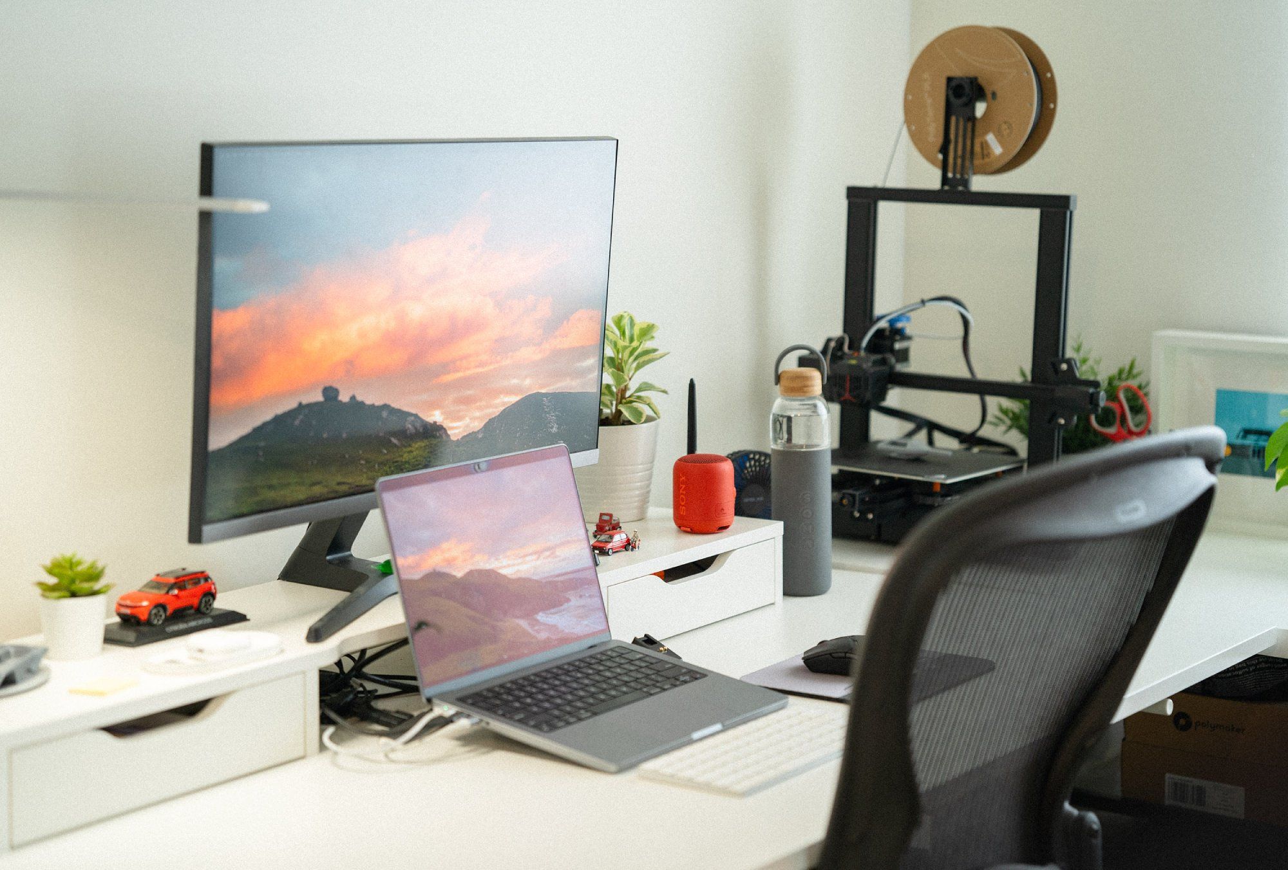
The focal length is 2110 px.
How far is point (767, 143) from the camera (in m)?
3.020
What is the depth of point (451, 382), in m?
2.233
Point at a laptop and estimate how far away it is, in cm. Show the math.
Position in the image: (538, 618)
Endpoints: (380, 479), (681, 746)
Span in the image = √((681 - 380)² + (746 - 479)²) = 402 px
True span ≈ 39.8 cm
Depth = focal length · true span / span in the image = 2110 · 39.8 / 402 = 208.9 cm
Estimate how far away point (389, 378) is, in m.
2.159
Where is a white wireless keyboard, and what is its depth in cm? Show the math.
Position in the image: (757, 751)
Endpoints: (644, 776), (845, 722)
Span in the image = √((845 - 644)² + (776 - 722)²) = 208 px
True span ≈ 19.4 cm
Depth = focal length · true span / span in the image = 2110 · 19.4 / 208 = 196.8 cm
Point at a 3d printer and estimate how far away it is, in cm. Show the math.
Position in the image: (885, 340)
Endpoints: (896, 541), (1001, 31)
Span in the image = √((1001 - 896)² + (541 - 31)²) = 521 px
True span ≈ 71.3 cm
Depth = focal length · true span / span in the image = 2110 · 71.3 / 521 = 288.8 cm
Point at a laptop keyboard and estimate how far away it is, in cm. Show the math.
Position in the image: (582, 688)
Endpoints: (464, 703), (700, 672)
Span in the image = √((700 - 464)² + (703 - 672)²) = 238 px
True span ≈ 23.5 cm
Depth = focal length · true span / span in the image = 2110 · 23.5 / 238 = 208.3 cm
